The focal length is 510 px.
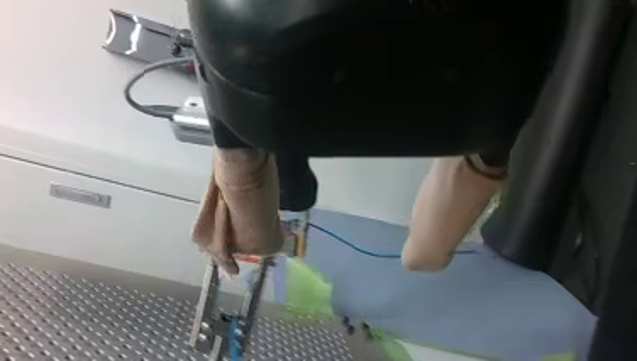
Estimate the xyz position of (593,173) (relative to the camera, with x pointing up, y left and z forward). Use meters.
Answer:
(0.014, -0.601, 1.129)

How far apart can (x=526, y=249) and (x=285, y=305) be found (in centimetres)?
73.1

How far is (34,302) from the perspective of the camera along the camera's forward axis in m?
0.513

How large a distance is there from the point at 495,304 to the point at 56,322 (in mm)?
753

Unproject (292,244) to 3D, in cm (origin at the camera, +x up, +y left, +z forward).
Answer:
(-6.2, 2.5, 49.4)

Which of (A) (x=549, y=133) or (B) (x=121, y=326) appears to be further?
(A) (x=549, y=133)

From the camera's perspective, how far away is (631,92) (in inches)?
42.19

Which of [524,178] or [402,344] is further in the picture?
[524,178]

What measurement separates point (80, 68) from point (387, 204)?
82.1 cm

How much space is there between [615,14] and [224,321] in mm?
1117

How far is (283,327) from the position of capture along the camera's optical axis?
0.620 metres

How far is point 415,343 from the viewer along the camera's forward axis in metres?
0.716

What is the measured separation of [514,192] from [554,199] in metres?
0.105

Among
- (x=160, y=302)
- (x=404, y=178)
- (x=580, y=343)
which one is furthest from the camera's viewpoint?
(x=404, y=178)

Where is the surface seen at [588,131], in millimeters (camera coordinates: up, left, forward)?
(108, -599, 1151)

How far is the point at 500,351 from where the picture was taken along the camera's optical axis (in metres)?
0.776

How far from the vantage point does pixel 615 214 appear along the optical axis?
1.042 m

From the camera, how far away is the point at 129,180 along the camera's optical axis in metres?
1.109

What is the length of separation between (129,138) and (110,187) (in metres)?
0.233

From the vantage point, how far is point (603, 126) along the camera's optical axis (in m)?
1.130

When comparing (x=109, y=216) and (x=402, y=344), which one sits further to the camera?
(x=109, y=216)

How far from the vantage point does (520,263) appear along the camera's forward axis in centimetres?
121.1

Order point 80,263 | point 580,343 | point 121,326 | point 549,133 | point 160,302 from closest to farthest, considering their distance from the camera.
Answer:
point 121,326, point 160,302, point 80,263, point 580,343, point 549,133
